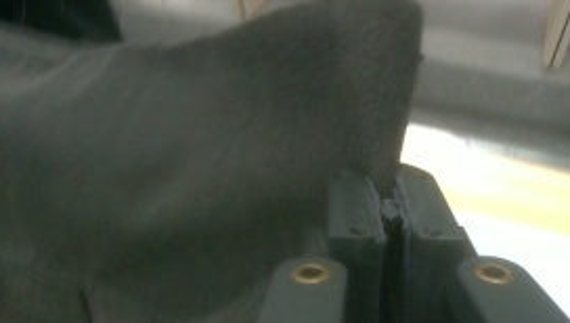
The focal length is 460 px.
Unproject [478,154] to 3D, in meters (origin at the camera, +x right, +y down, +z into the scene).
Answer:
(0.202, -0.008, 0.455)

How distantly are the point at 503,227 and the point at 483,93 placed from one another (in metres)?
1.255

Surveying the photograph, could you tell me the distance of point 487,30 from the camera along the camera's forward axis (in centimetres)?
173.2

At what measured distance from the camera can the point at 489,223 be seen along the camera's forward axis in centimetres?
37.6

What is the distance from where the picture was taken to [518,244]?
0.358 metres

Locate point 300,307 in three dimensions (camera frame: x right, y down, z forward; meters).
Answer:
(0.002, 0.020, 0.062)

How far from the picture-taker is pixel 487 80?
5.007 ft

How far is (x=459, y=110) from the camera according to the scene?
1.460 metres

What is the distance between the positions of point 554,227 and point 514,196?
46 mm

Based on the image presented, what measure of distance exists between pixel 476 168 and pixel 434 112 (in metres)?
1.082

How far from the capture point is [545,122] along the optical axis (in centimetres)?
137.3

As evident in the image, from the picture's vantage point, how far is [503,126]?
4.554 ft

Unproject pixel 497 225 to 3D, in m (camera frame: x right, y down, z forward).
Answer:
(0.183, 0.055, 0.372)

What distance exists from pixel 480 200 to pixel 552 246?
3.08 inches

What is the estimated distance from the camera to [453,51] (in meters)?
1.651

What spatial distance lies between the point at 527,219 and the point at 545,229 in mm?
18

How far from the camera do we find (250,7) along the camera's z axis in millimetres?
1932
